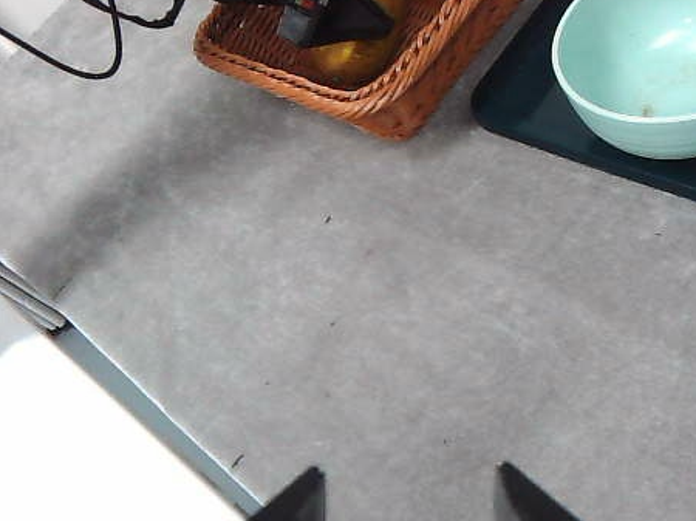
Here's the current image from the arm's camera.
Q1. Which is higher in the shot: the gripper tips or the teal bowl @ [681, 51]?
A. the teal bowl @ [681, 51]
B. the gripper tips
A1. A

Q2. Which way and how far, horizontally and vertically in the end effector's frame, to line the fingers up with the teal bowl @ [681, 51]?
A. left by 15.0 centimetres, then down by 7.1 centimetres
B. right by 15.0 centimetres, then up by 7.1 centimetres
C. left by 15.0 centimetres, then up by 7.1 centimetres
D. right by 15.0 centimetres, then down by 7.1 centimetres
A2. B

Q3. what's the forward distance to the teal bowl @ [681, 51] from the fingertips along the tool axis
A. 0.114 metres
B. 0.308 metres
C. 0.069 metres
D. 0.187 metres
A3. B

